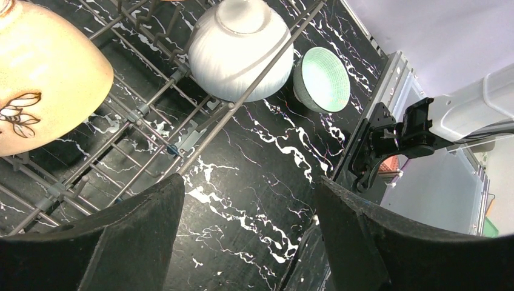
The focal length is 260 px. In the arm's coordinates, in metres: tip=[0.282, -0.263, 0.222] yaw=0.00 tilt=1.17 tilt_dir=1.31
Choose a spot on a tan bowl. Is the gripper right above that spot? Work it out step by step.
Tan bowl: pixel (56, 69)
Going straight down, the gripper lands at: (161, 192)
Error right in the picture ~ -0.104 m
Error up in the picture ~ 0.069 m
Picture right, in the arm's axes = (cos(yaw), sin(yaw)) = (cos(0.00), sin(0.00)) = (1.000, 0.000)
Picture up, in the arm's axes = (-sin(yaw), cos(yaw)) = (0.000, 1.000)
Move = error right * picture right + error up * picture up = -0.104 * (1.000, 0.000) + 0.069 * (0.000, 1.000) = (-0.104, 0.069) m
Target = tip + move = (0.282, -0.263) + (-0.104, 0.069) = (0.178, -0.194) m
Distance to move = sqrt((-0.104)**2 + 0.069**2) = 0.125 m
Lined up (within 0.02 m)? 0.125 >= 0.02, so no
